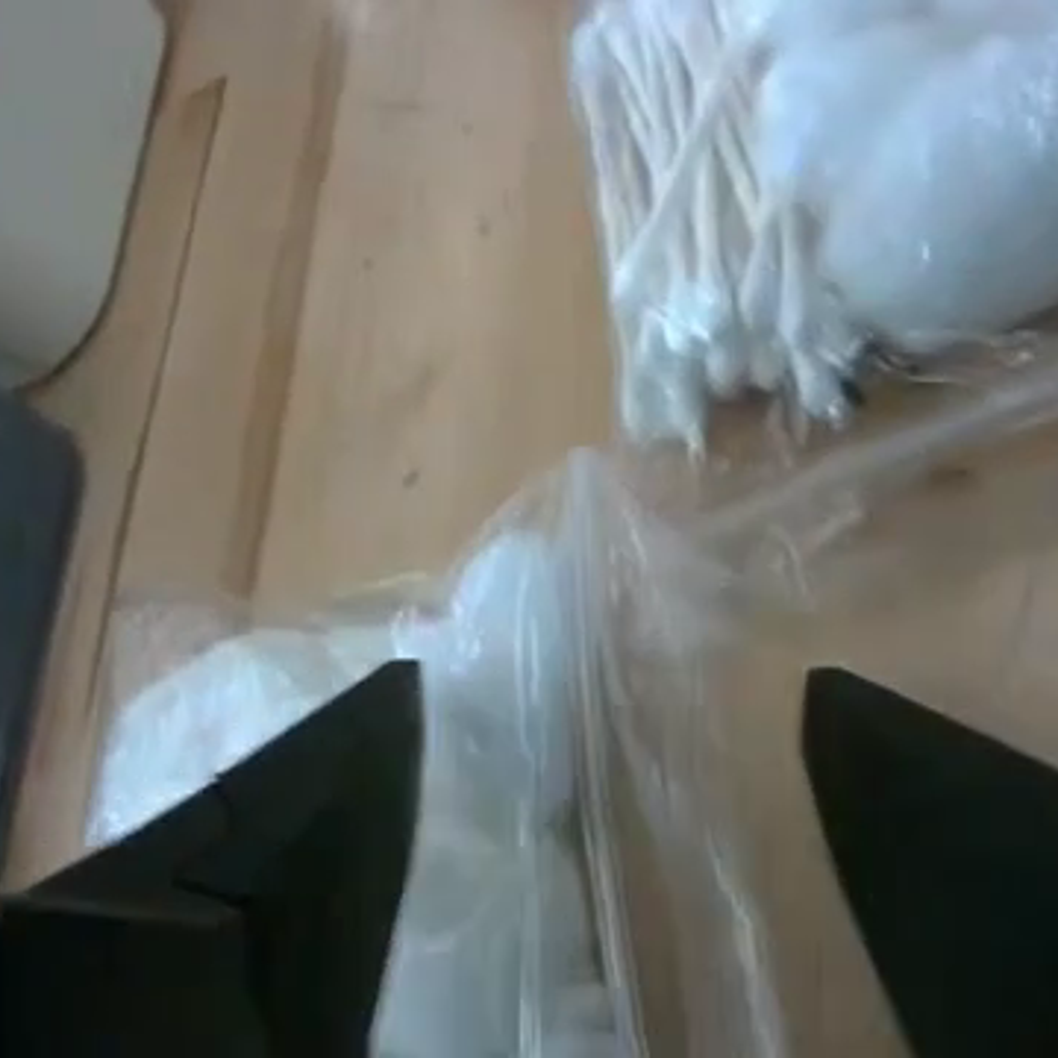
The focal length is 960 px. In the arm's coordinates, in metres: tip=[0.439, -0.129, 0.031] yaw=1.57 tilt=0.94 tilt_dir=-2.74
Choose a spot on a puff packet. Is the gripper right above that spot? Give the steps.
Puff packet: at (536, 692)
Where the gripper would land: (665, 737)
Gap right in the picture: about -0.014 m
Gap up in the picture: about 0.005 m
Picture right, in the arm's axes = (cos(yaw), sin(yaw)) = (cos(1.57), sin(1.57)) = (0.001, 1.000)
Picture up, in the arm's axes = (-sin(yaw), cos(yaw)) = (-1.000, 0.001)
Move = gap right * picture right + gap up * picture up = -0.014 * (0.001, 1.000) + 0.005 * (-1.000, 0.001) = (-0.005, -0.014) m
Goal = tip + move = (0.439, -0.129) + (-0.005, -0.014) = (0.434, -0.143) m
Distance to move = sqrt((-0.005)^2 + (-0.014)^2) = 0.015 m
Lined up (within 0.02 m)? 0.015 < 0.02, so yes
